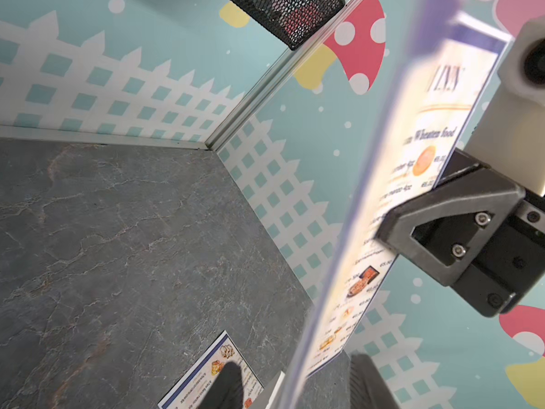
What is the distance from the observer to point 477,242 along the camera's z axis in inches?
6.08

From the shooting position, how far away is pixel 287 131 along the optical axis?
0.768 meters

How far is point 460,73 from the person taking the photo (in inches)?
4.12

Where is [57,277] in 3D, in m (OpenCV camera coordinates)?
(-0.240, 0.077, 0.361)

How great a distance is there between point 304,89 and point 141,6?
0.400m

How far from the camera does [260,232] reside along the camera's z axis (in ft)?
2.426

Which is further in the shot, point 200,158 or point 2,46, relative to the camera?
point 200,158

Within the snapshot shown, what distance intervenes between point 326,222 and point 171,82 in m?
0.441

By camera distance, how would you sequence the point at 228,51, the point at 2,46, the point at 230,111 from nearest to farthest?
the point at 2,46, the point at 228,51, the point at 230,111

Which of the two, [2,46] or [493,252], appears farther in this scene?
[2,46]

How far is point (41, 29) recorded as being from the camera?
381 millimetres

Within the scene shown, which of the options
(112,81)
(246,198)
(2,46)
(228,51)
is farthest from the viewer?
(246,198)

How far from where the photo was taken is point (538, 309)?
1.889ft

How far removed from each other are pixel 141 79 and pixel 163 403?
456mm

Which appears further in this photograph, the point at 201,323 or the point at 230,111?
the point at 230,111

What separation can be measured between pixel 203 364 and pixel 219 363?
0.027 meters

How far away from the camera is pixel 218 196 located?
2.306ft

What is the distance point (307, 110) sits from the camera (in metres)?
0.740

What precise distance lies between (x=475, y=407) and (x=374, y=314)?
27.2 centimetres

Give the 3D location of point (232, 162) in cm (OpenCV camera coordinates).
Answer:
(-10.5, -10.8, 84.8)

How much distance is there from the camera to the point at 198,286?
1.657 feet

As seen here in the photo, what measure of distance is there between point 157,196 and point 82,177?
11.9 centimetres

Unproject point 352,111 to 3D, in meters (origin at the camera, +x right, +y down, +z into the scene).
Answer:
(0.185, -0.201, 0.694)
